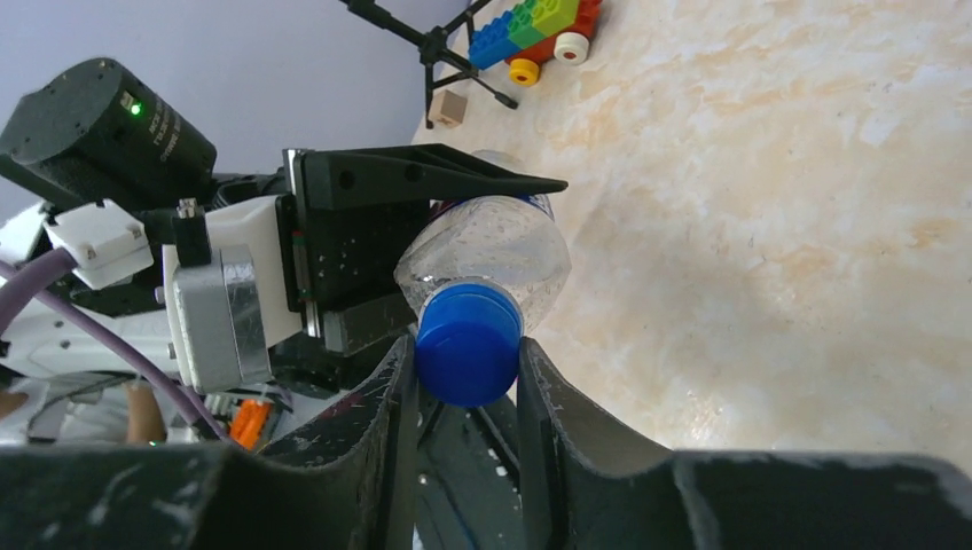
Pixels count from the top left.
1. Which direction should the blue cap seen at (470, 327) be pushed, toward the camera or away from the camera, so it ends up the same distance from the lens as the bottle seen at (484, 264)?
Away from the camera.
2. With equal real widths, which would appear narrower in the image: the bottle seen at (484, 264) or the blue cap seen at (470, 327)?
The bottle.
